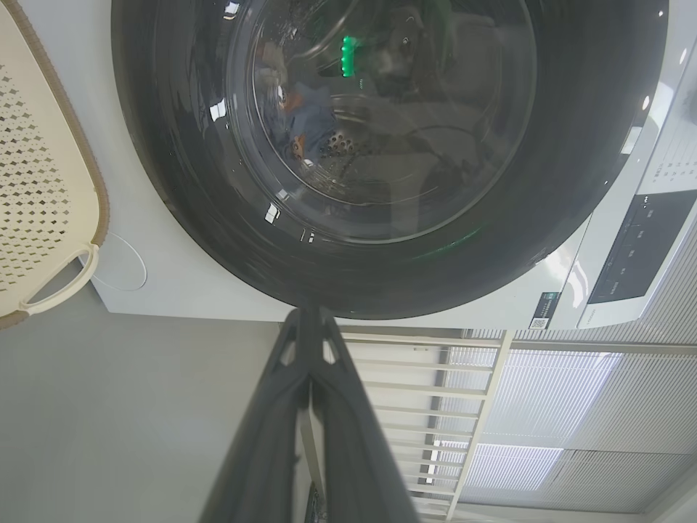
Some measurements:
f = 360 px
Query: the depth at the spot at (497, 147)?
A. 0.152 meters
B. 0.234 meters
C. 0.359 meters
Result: C
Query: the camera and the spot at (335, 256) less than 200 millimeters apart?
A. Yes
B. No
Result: B
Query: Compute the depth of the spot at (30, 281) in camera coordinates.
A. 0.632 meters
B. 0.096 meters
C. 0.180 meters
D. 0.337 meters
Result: D
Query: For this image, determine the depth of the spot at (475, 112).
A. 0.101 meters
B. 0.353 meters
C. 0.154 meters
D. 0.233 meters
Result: B
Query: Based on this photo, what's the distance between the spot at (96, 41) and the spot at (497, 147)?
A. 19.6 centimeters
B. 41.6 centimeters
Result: B
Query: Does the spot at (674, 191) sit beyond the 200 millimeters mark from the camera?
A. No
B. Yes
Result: B
